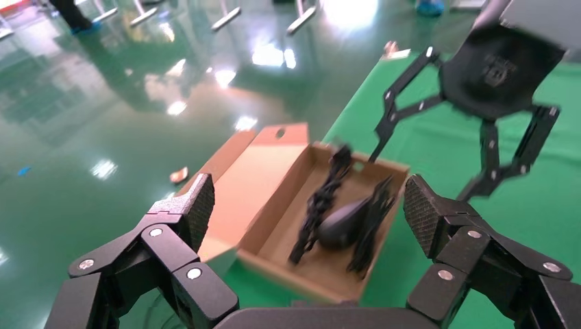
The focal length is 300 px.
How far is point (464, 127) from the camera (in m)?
0.572
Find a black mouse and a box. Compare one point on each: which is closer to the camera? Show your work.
Black mouse: pixel (340, 227), depth ≈ 43.2 cm
Box: pixel (269, 169), depth ≈ 57.1 cm
Depths: 43.2 < 57.1
Closer: black mouse
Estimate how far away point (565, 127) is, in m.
0.523
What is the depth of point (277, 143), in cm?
62.3
